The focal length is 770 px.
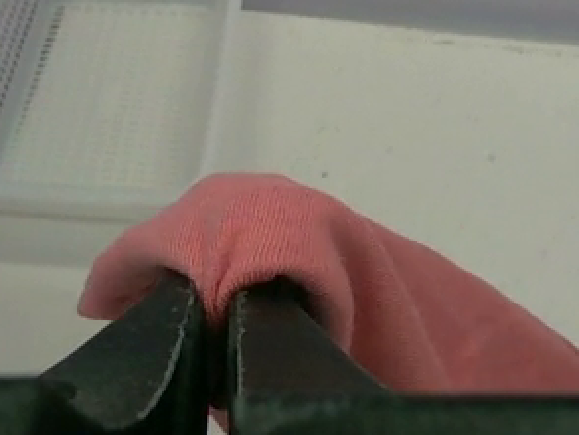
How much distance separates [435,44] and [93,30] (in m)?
0.372

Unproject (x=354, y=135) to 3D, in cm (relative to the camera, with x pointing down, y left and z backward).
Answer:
(-8.2, -6.4, -76.2)

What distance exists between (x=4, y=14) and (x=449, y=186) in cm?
47.7

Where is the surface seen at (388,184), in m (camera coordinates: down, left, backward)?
(-0.032, -0.093, -0.735)

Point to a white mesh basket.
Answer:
(82,60)

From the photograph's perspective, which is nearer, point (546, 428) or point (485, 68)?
point (546, 428)

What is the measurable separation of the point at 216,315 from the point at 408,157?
656mm

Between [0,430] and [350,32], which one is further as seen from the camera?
[350,32]

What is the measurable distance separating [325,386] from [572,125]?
2.461 ft

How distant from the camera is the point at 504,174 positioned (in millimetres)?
741

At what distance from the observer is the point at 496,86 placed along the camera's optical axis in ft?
2.603

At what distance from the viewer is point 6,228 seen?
707 mm

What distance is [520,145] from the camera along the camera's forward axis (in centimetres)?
75.8

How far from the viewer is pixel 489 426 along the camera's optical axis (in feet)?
0.112

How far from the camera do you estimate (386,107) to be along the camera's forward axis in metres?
0.779

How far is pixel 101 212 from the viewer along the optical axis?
672 mm

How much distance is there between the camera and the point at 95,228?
2.323 ft

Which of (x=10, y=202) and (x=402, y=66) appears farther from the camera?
(x=402, y=66)
